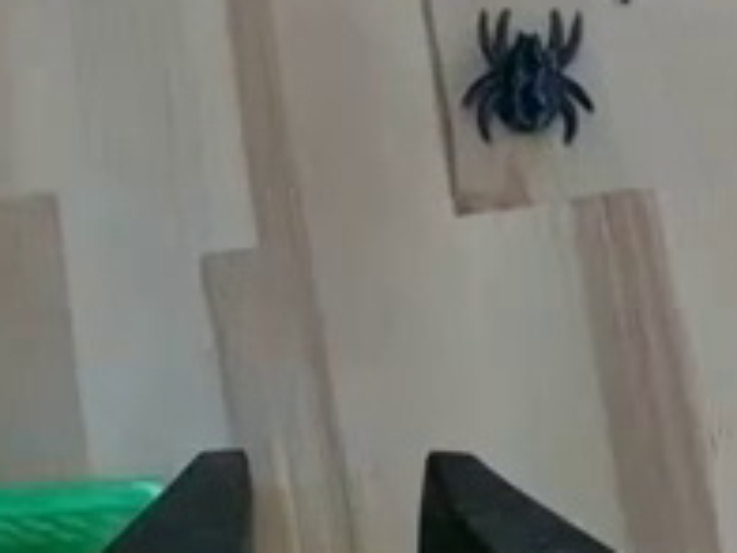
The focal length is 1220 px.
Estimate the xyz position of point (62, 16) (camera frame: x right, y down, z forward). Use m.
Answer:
(-0.071, -0.060, 0.278)

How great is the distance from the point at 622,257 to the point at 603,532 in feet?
0.192

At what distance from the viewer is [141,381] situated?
0.264 meters

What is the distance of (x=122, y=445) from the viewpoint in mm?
262

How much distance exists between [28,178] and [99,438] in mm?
61

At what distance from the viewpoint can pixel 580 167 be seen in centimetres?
27.2

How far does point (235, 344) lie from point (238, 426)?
0.018 metres

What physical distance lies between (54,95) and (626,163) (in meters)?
0.128

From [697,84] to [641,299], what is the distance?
0.049 m

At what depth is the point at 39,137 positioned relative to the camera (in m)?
0.273

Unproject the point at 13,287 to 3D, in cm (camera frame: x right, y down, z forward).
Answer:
(-8.0, 0.2, 26.8)

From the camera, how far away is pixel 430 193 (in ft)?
0.890

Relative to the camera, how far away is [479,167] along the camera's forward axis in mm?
272

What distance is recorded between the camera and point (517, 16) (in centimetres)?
27.8

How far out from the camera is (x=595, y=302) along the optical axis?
26.8 centimetres

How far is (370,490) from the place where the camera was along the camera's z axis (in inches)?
10.27

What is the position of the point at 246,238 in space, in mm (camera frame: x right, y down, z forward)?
(-28, -8, 270)

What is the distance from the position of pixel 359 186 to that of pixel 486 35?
43 millimetres
